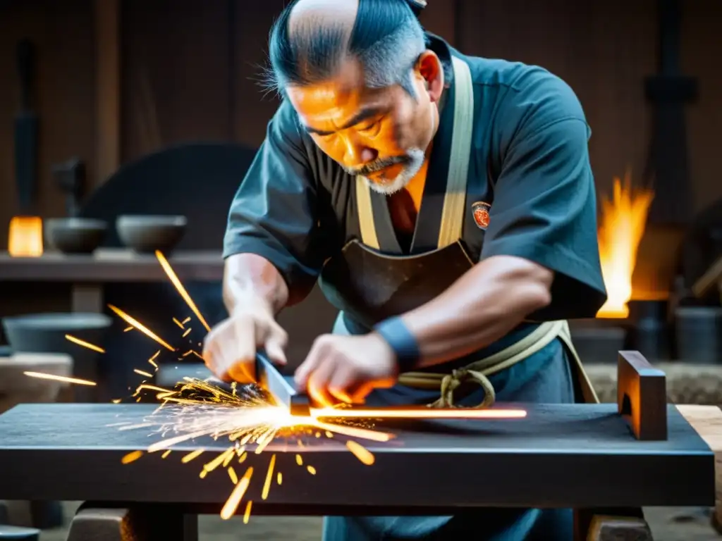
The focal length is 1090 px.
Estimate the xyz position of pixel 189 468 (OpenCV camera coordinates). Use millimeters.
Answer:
(-321, 371, 2031)

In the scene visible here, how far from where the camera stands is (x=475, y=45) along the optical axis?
5.92 m

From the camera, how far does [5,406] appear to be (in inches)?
164

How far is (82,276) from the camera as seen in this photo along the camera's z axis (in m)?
5.14

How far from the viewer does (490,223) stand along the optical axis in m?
2.39

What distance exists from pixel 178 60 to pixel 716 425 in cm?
442

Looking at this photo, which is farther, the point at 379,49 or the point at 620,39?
the point at 620,39

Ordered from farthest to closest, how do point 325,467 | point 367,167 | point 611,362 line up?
point 611,362 → point 367,167 → point 325,467

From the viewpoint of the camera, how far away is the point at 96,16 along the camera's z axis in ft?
19.6

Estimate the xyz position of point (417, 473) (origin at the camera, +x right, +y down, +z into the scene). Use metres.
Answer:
(0.10, 0.38, 2.02)

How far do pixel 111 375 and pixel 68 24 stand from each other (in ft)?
6.82

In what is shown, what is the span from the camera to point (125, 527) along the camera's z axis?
2051 mm

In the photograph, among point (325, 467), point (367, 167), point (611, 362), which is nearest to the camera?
point (325, 467)

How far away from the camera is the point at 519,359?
266 cm

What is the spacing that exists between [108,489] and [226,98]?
14.2 feet

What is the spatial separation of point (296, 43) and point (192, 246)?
3.74m

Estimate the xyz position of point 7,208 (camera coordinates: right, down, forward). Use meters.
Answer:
(-2.00, -0.35, 6.16)

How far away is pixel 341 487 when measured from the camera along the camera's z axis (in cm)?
202

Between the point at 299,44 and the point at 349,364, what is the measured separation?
674 millimetres

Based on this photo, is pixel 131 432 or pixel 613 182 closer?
pixel 131 432

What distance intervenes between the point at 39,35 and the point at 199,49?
0.91 meters

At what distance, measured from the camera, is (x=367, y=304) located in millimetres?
2752

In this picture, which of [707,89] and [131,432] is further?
[707,89]
